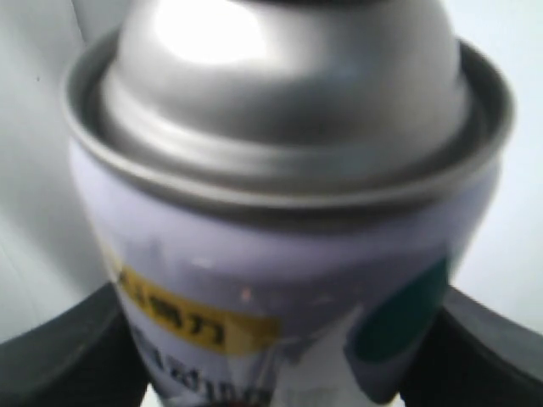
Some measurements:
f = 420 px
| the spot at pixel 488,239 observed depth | 19.5 cm |
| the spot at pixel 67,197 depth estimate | 64.3 cm |
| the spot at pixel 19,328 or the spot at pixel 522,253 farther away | the spot at pixel 19,328 |
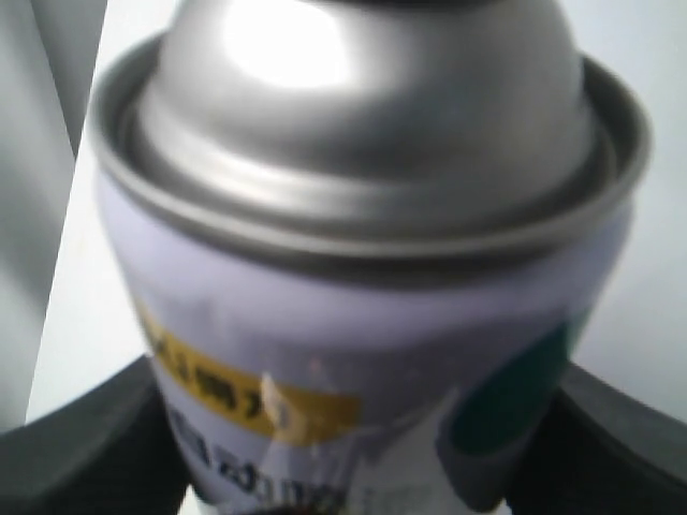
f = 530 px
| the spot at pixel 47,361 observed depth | 48.5 cm |
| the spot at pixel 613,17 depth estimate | 15.4 cm |
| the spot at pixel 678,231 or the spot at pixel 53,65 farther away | the spot at pixel 53,65 |
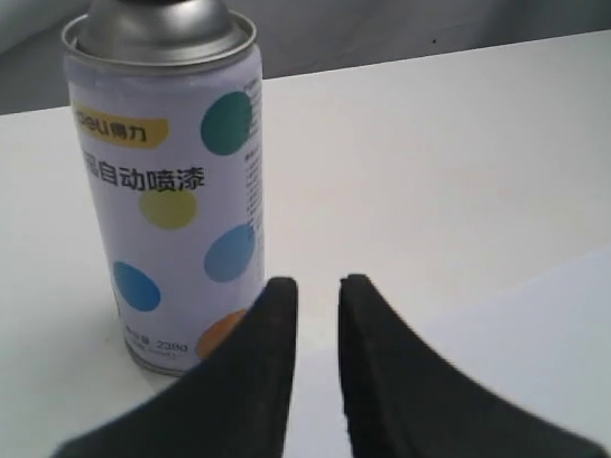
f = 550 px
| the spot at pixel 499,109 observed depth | 43.6 cm |
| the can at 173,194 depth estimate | 17.1 cm |
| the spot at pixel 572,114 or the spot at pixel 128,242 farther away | the spot at pixel 572,114 |
